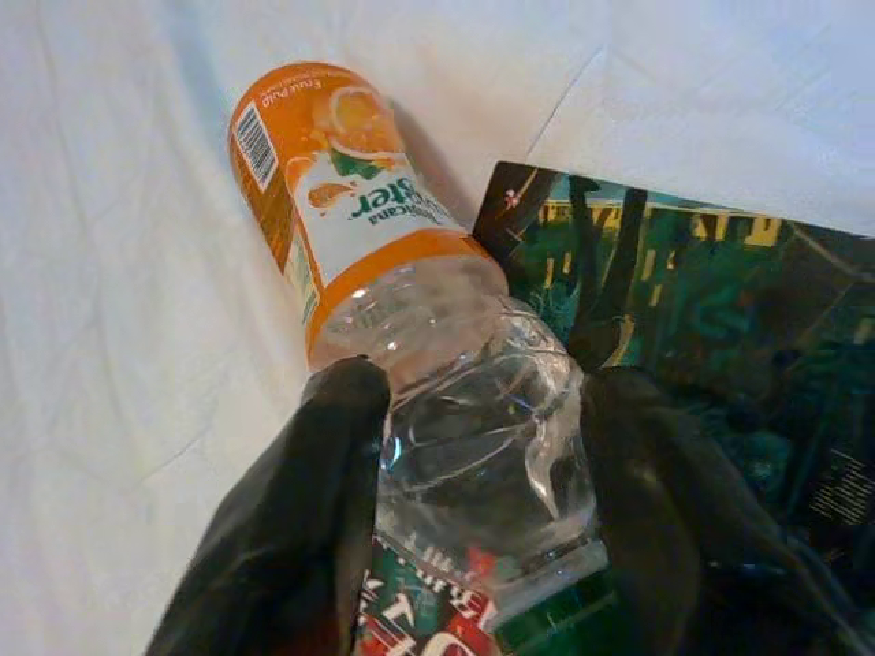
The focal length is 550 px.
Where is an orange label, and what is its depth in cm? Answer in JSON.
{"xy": [345, 212], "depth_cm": 14.8}
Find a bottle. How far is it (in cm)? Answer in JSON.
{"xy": [484, 499], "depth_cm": 11.5}
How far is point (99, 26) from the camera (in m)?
0.34
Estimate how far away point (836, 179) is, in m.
0.13
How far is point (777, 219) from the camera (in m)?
0.13
